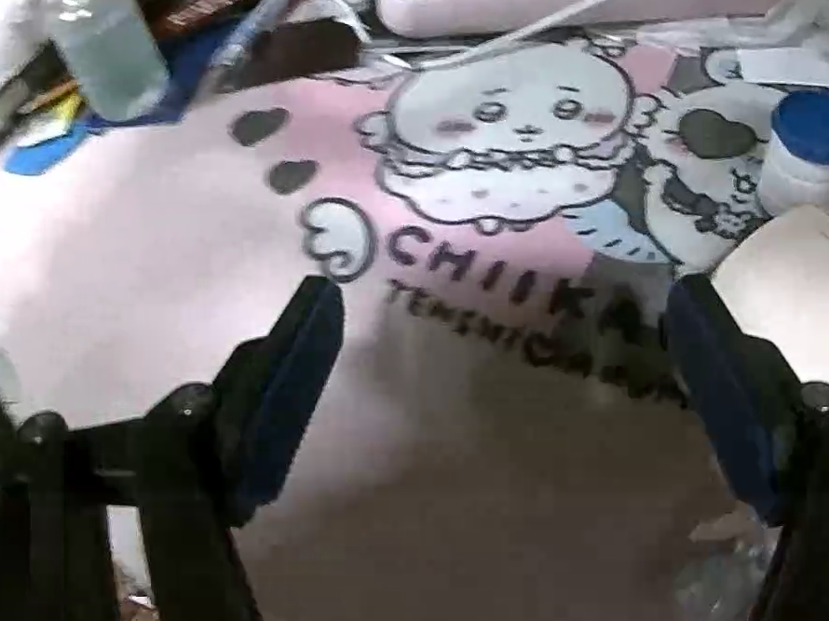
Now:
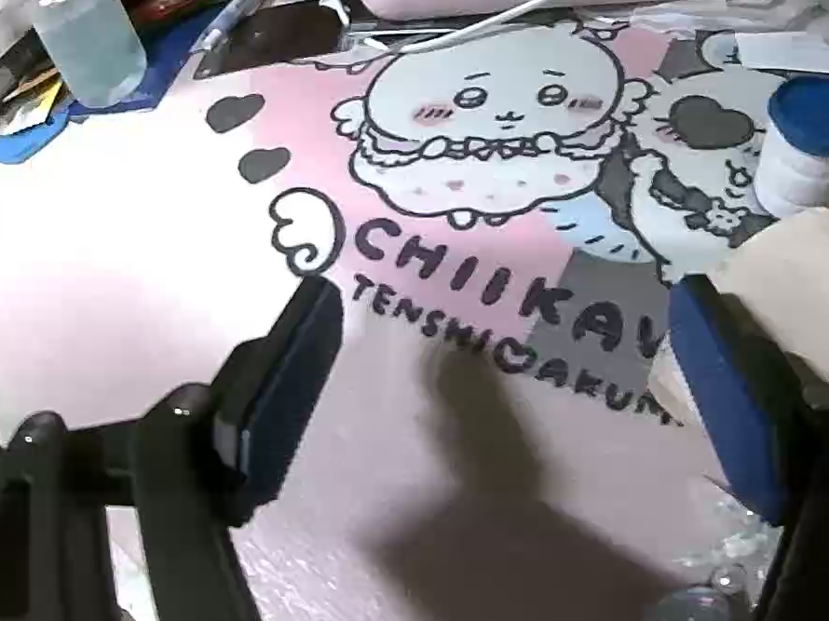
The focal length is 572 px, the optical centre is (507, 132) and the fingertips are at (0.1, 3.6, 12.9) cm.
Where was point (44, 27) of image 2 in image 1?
[67, 41]
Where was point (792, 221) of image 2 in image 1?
[793, 222]
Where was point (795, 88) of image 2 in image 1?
[794, 101]
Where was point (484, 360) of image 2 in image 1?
[514, 355]
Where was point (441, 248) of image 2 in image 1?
[469, 253]
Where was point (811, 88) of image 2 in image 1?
[809, 101]
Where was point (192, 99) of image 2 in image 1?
[215, 112]
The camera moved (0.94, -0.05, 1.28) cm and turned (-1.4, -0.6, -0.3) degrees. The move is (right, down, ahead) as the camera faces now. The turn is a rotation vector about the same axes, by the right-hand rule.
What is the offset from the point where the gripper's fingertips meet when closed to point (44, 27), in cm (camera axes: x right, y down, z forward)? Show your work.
Same point in image 1: (67, 41)
Lens distortion: too large to triangulate
Depth ≈ 20.6 cm
Right of the camera ≈ -22.5 cm
Down from the camera ≈ -5.1 cm
From the fingertips = (right, down, depth) − fingertips = (-22.5, -5.1, 20.6) − (0.1, 3.6, 12.9) = (-22.6, -8.7, 7.7) cm
Would closing now pinch that exact spot? no
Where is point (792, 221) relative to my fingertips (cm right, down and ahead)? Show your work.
Same point in image 1: (793, 222)
Lens distortion: too large to triangulate
Depth ≈ 13.5 cm
Right of the camera ≈ 7.4 cm
Down from the camera ≈ 2.3 cm
From the fingertips = (right, down, depth) − fingertips = (7.4, 2.3, 13.5) − (0.1, 3.6, 12.9) = (7.3, -1.3, 0.6) cm
Would closing now pinch that exact spot? no
